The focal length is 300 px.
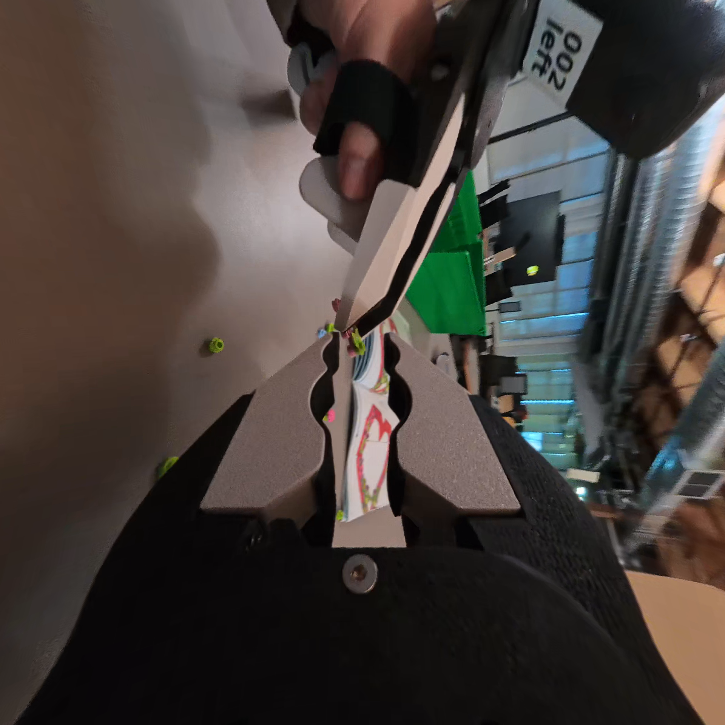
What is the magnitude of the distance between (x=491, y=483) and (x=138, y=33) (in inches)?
8.73

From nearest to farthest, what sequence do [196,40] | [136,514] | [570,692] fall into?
[570,692] → [136,514] → [196,40]

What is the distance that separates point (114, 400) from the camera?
0.12 metres

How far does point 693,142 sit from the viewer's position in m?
3.21

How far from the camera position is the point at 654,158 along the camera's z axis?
388.1 centimetres

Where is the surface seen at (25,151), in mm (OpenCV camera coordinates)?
(-109, -68, 99)

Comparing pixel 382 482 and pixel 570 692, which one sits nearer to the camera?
pixel 570 692

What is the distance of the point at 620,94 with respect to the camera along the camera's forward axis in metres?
0.13

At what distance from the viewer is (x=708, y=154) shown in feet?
10.45

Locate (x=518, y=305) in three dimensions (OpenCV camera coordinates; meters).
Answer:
(2.352, -0.858, 4.593)

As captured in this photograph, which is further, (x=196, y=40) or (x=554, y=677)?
(x=196, y=40)

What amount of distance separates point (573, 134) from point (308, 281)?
6709 mm

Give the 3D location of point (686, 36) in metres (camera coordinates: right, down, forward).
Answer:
(0.115, -0.115, 0.108)

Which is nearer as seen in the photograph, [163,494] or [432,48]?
[163,494]

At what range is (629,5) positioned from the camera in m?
0.11

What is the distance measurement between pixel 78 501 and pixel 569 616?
0.14 m

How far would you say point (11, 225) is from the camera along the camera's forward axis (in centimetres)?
9.5

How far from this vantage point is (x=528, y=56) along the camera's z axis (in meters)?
0.15

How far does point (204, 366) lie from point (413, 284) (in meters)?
0.33

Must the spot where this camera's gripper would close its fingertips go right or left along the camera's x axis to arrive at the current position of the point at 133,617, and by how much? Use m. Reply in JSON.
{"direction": "left", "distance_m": 0.036}

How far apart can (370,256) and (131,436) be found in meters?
0.12

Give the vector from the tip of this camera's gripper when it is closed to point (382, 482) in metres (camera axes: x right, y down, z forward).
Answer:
(0.023, 0.150, 0.192)

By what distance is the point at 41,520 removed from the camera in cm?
9.7

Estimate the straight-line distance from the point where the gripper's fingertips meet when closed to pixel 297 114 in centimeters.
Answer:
20.4

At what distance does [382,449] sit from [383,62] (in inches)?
12.20

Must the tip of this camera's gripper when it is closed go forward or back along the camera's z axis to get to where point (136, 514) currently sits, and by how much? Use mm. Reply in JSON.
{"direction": "back", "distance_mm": 90}

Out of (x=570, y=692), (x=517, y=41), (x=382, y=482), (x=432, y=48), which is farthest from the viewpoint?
(x=382, y=482)
